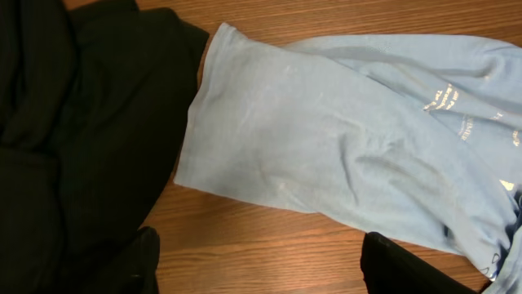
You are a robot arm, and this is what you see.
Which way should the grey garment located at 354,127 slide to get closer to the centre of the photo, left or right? left
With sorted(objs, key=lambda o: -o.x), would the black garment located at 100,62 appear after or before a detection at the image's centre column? after
